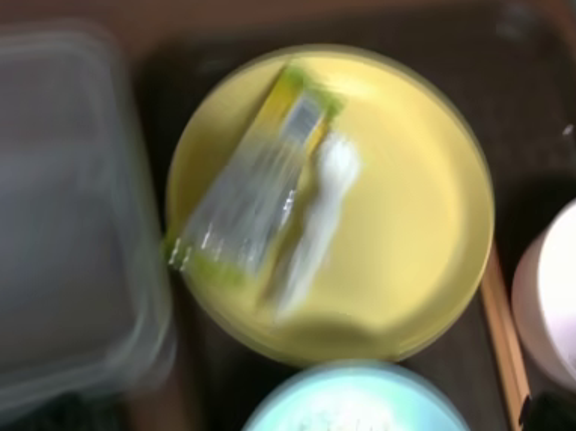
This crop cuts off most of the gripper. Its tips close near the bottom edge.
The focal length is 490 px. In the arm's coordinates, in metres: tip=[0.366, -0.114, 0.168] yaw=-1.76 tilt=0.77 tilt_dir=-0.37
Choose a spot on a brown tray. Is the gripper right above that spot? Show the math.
Brown tray: pixel (481, 47)
Spot straight below the gripper: (247, 403)
Offset right in the picture ≈ 0.155 m
Offset up in the picture ≈ 0.240 m
Picture right, in the arm's axes = (cos(yaw), sin(yaw)) = (cos(-1.76), sin(-1.76)) = (-0.188, -0.982)
Picture up, in the arm's axes = (-sin(yaw), cos(yaw)) = (0.982, -0.188)
Move = offset right * picture right + offset up * picture up = 0.155 * (-0.188, -0.982) + 0.240 * (0.982, -0.188) = (0.207, -0.197) m
New position = tip + move = (0.366, -0.114) + (0.207, -0.197) = (0.573, -0.311) m
Distance to move = sqrt(0.207^2 + (-0.197)^2) = 0.286 m
Lined up (within 0.02 m)? 0.286 >= 0.02, so no
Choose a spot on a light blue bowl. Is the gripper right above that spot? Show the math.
Light blue bowl: pixel (382, 382)
Spot straight below the gripper: (247, 403)
Offset right in the picture ≈ 0.062 m
Offset up in the picture ≈ 0.011 m
Picture right, in the arm's axes = (cos(yaw), sin(yaw)) = (cos(-1.76), sin(-1.76)) = (-0.188, -0.982)
Picture up, in the arm's axes = (-sin(yaw), cos(yaw)) = (0.982, -0.188)
Move = offset right * picture right + offset up * picture up = 0.062 * (-0.188, -0.982) + 0.011 * (0.982, -0.188) = (-0.001, -0.063) m
New position = tip + move = (0.366, -0.114) + (-0.001, -0.063) = (0.365, -0.177) m
Distance to move = sqrt((-0.001)^2 + (-0.063)^2) = 0.063 m
Lined up (within 0.02 m)? 0.063 >= 0.02, so no
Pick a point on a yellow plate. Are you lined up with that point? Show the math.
Yellow plate: pixel (398, 276)
Spot straight below the gripper: (247, 403)
Offset right in the picture ≈ 0.085 m
Offset up in the picture ≈ 0.071 m
Picture right, in the arm's axes = (cos(yaw), sin(yaw)) = (cos(-1.76), sin(-1.76)) = (-0.188, -0.982)
Picture up, in the arm's axes = (-sin(yaw), cos(yaw)) = (0.982, -0.188)
Move = offset right * picture right + offset up * picture up = 0.085 * (-0.188, -0.982) + 0.071 * (0.982, -0.188) = (0.054, -0.097) m
New position = tip + move = (0.366, -0.114) + (0.054, -0.097) = (0.420, -0.211) m
Distance to move = sqrt(0.054^2 + (-0.097)^2) = 0.111 m
Lined up (within 0.02 m)? 0.111 >= 0.02, so no
